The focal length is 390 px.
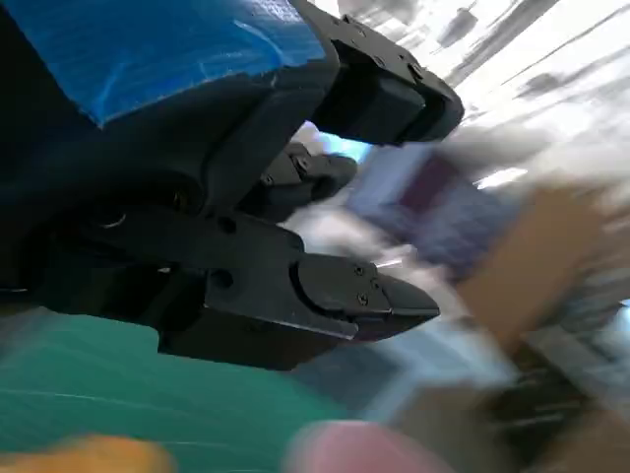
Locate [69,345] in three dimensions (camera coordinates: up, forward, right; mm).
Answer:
(-86, 311, -198)

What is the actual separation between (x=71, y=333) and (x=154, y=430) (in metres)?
0.112

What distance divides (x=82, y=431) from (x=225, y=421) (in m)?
0.116

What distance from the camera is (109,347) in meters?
0.334

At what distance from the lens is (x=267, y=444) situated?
33.8cm

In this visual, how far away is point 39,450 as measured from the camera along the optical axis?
23.2cm

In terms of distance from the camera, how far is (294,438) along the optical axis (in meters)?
0.364

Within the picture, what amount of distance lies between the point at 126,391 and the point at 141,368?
0.031 meters

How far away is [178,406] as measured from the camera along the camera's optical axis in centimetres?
32.1

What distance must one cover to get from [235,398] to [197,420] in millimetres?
52

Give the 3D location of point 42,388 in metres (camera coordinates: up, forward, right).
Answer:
(-0.105, 0.267, -0.189)

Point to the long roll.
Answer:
[80,456]

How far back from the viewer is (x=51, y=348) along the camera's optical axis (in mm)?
299

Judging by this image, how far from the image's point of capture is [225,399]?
35.8 cm

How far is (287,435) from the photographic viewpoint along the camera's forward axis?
36.3cm
